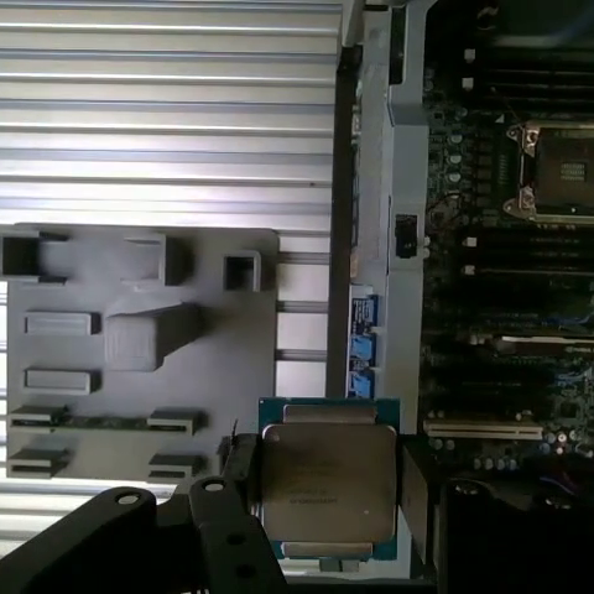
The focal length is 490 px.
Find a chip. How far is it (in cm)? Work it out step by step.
Position in the image: (574, 170)
Opposite edges: (573, 212), (576, 129)
Span in the image = sqrt((576 - 573)^2 + (212 - 129)^2) = 83 px
Real span: about 6.2 cm
Distance = focal length * real span / span in the image = 490 * 6.2 / 83 = 36.6 cm
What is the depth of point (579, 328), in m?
0.373
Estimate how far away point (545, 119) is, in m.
0.365
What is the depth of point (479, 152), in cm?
36.6
